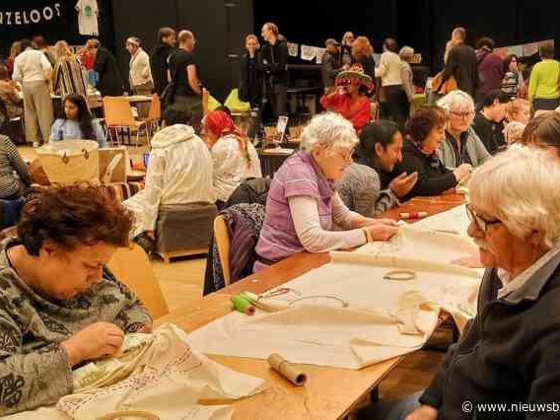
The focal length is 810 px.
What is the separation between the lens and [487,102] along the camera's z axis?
7.18 metres

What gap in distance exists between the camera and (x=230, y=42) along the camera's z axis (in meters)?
13.4

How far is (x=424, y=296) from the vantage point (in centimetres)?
270

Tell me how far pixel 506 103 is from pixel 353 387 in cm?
556

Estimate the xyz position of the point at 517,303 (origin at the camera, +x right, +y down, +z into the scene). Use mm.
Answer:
(492, 193, 1687)

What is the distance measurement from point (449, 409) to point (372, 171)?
259 cm

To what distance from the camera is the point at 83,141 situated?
261 inches

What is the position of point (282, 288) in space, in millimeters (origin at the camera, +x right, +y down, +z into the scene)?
(9, 275, 2861)

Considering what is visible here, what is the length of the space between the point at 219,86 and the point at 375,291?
11.2 m

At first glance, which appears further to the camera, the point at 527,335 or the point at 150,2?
the point at 150,2

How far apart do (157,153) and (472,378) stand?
4.59 meters

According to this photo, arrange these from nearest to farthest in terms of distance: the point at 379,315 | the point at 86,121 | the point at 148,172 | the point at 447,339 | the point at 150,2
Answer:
the point at 379,315 → the point at 447,339 → the point at 148,172 → the point at 86,121 → the point at 150,2

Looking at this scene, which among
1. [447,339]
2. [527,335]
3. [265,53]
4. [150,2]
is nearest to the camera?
[527,335]

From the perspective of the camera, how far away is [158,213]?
246 inches

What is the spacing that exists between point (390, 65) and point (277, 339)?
10085 mm

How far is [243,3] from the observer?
13.3 metres

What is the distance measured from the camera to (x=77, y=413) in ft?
6.00

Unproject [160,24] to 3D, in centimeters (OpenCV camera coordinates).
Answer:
(-209, -324, 1423)

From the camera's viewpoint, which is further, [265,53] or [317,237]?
[265,53]

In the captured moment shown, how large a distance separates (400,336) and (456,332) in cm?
70

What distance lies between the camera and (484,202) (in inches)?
69.7

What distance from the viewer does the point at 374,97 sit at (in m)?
12.9

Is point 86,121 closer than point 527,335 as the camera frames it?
No
